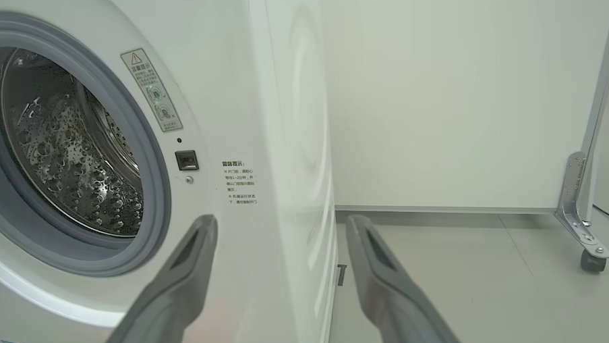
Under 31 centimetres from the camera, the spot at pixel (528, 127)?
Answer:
no
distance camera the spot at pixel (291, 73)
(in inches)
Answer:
Depth: 13.4 inches.
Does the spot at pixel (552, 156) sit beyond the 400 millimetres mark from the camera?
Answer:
yes
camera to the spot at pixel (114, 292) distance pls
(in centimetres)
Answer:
The camera is 38.5 centimetres from the spot at pixel (114, 292).
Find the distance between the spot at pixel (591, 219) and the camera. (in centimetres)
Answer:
About 86.5 centimetres.
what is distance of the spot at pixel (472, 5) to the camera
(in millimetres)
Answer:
Its depth is about 674 millimetres.
